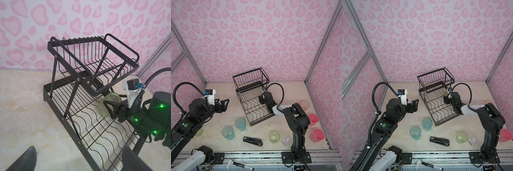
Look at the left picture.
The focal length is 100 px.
Input: What distance is the yellow-green cup at (111, 97) from the robot's fingertips? Report lengths in centimetres. Just the number.
Output: 38.2
